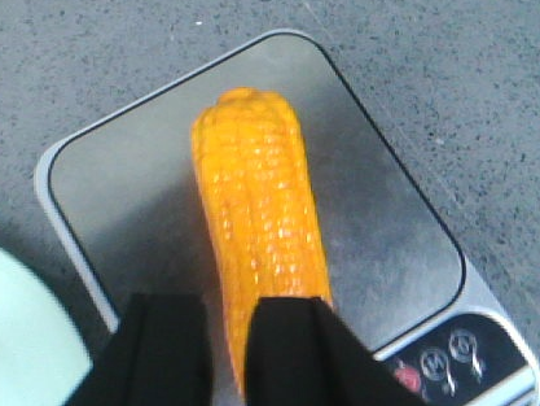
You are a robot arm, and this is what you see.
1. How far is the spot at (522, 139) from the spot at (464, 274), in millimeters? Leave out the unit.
93
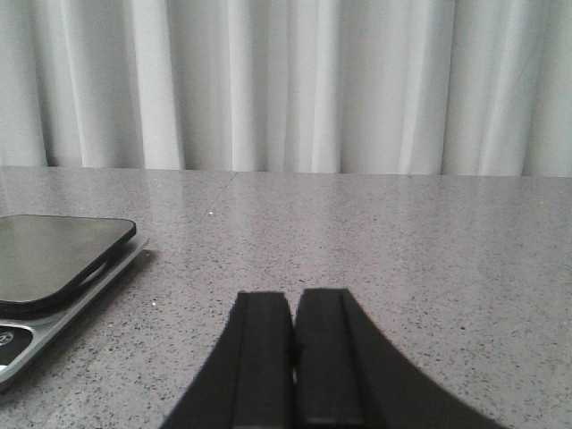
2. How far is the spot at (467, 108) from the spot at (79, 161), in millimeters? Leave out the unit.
640
